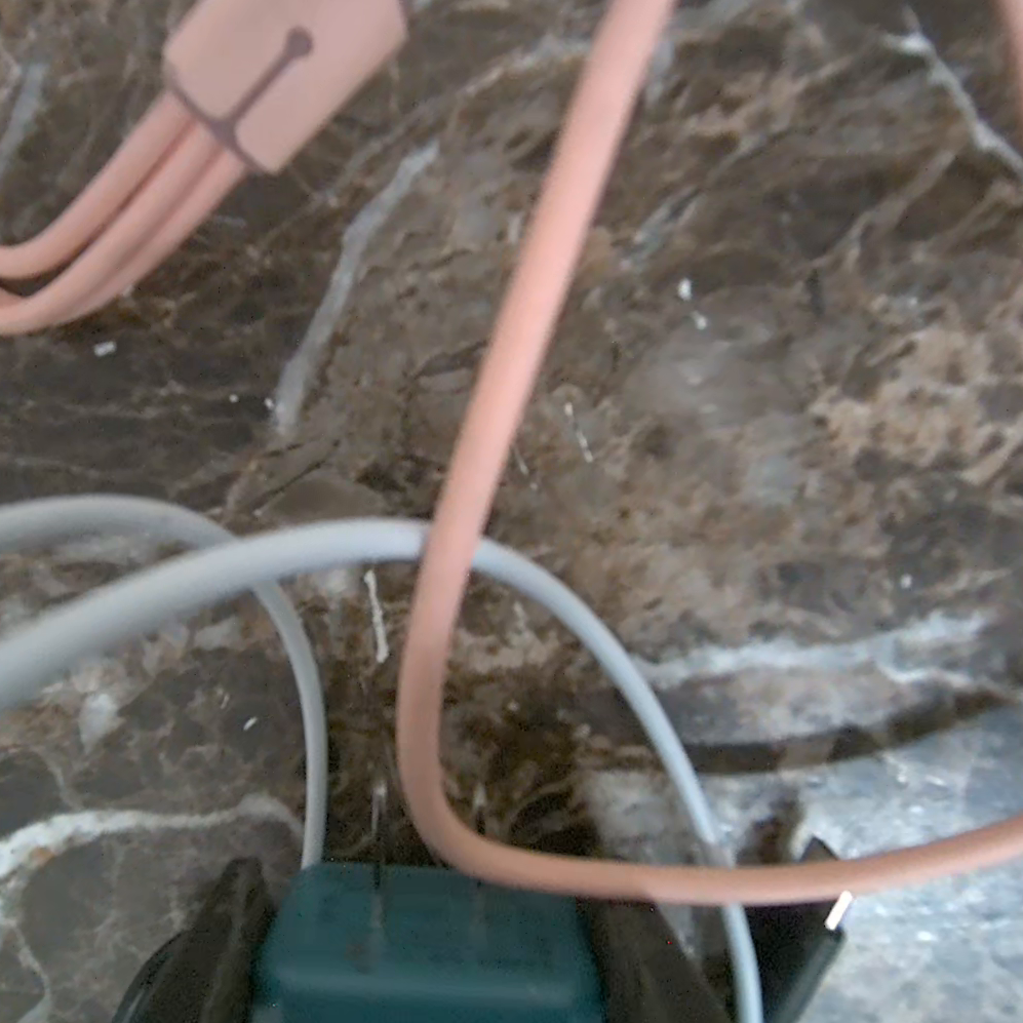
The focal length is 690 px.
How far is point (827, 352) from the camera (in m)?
0.09
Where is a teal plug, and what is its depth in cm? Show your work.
Pixel: (419, 1002)
Opposite edges: (254, 994), (603, 994)
Span in the image = 603 - 254 = 349 px
Actual span ~ 3.9 cm
Distance from the camera = focal length * actual span / span in the image = 690 * 3.9 / 349 = 7.7 cm
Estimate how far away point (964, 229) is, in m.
0.08
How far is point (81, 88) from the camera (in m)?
0.10
